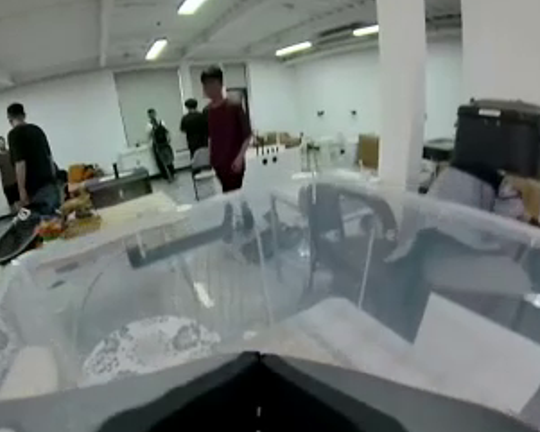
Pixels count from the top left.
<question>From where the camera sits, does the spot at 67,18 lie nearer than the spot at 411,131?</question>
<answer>no</answer>
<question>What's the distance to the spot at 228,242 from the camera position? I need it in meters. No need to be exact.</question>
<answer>0.4 m</answer>
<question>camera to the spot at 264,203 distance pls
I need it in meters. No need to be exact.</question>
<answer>0.4 m</answer>
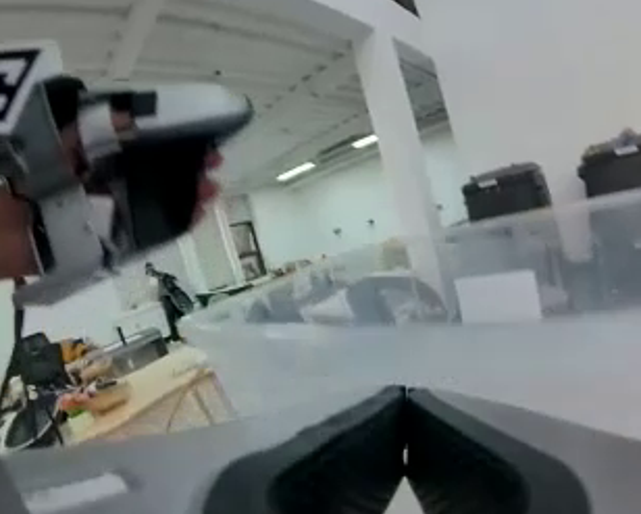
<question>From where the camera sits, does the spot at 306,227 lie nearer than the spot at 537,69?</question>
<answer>no</answer>
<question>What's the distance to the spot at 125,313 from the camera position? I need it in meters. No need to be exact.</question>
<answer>5.4 m</answer>
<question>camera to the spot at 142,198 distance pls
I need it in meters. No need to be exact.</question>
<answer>0.2 m</answer>
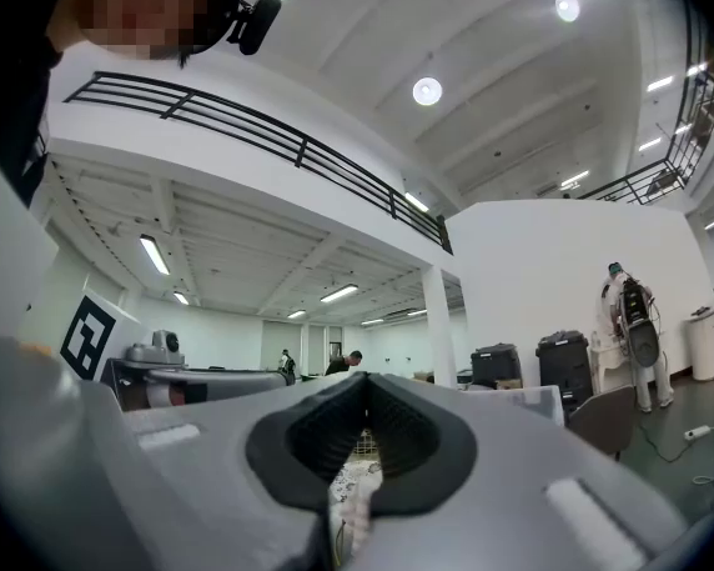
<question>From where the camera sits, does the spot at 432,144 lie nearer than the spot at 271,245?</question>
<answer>no</answer>
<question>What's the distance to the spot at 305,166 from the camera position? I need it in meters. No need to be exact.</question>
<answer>1.9 m</answer>
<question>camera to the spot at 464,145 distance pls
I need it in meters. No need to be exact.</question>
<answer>4.1 m</answer>
